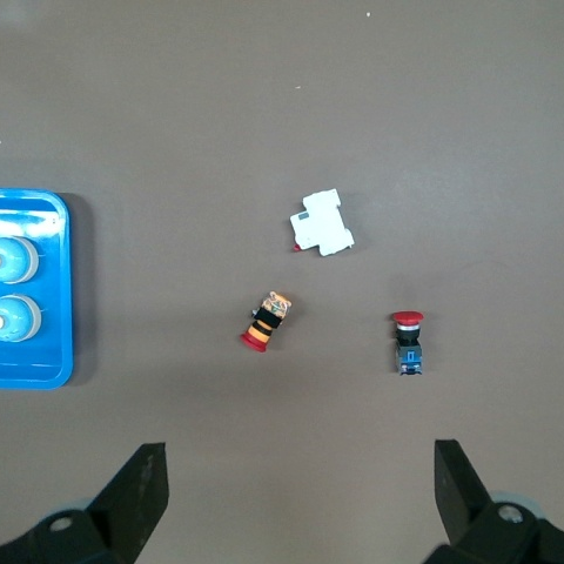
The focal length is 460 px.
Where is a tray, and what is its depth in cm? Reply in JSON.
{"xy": [22, 374], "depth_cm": 61.5}
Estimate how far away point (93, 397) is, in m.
0.632
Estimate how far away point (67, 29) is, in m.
0.586
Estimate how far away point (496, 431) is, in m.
0.626
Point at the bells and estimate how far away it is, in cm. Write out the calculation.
Pixel: (7, 261)
Edge pixels: (9, 237), (9, 283)
Size in pixels = 283 − 237 = 46 px
Real size ≈ 6.0 cm
Depth = focal length × real size ÷ size in pixels = 460 × 6.0 ÷ 46 = 60.0 cm
